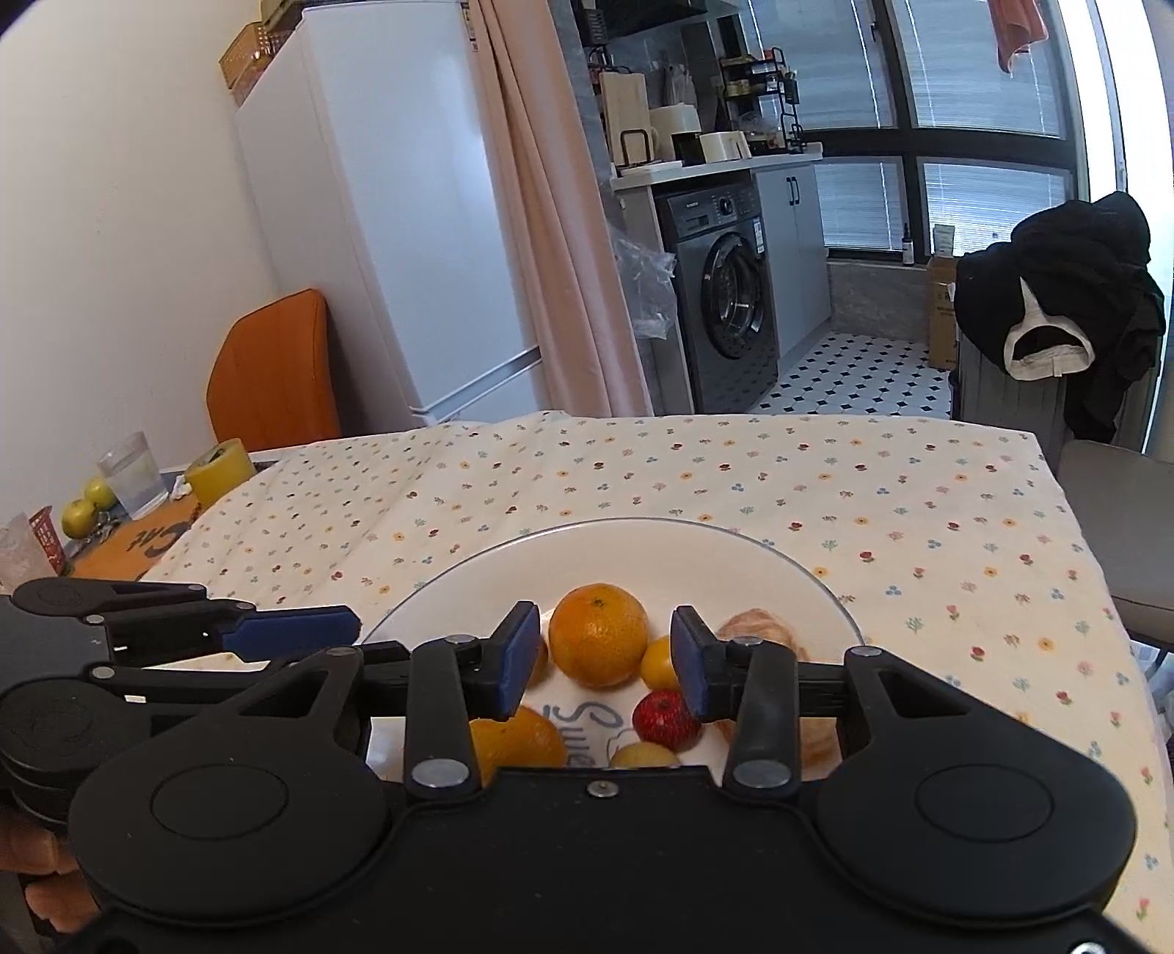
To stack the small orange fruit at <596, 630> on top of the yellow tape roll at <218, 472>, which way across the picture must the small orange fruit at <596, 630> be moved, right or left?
Left
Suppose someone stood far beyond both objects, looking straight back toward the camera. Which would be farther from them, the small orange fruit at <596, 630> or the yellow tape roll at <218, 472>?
The small orange fruit
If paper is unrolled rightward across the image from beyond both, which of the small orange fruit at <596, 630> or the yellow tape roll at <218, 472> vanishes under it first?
The yellow tape roll
